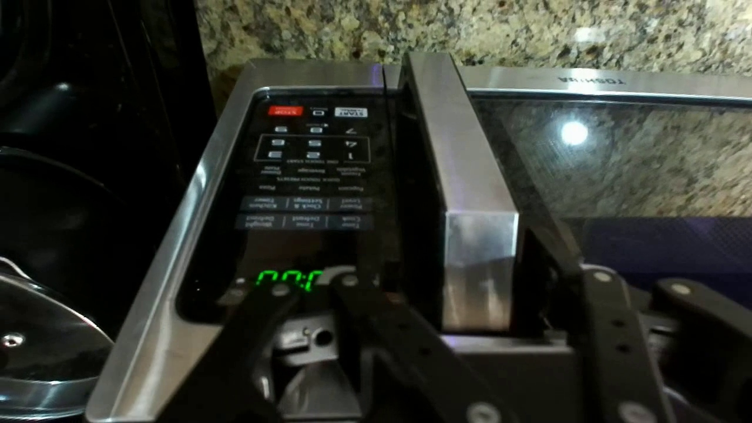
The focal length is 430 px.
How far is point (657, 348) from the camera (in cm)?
11.4
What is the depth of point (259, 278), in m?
0.16
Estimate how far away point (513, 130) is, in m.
0.26
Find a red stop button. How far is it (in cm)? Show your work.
Location: (278, 110)
Edges: (268, 111), (303, 111)
Apparent size = 303 − 268 = 35 px
Physical size ≈ 2.0 cm
Distance = focal length × physical size ÷ apparent size = 430 × 2.0 ÷ 35 = 24.6 cm
